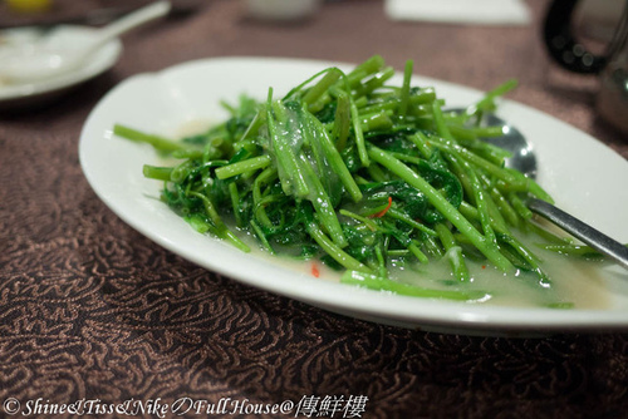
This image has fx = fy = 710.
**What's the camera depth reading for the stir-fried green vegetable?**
Approximately 32.0 cm.

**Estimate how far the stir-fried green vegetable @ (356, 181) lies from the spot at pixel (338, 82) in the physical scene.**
5.8 cm or so.

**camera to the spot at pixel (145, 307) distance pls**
I'd say 29.2 cm.

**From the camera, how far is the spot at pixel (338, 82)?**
Roughly 34.8 cm from the viewpoint.

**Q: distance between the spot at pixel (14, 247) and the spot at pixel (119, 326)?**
Straight line: 8.1 cm.

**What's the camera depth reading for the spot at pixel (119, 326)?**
Maybe 28.3 cm.

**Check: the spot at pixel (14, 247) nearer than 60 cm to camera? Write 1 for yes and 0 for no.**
1

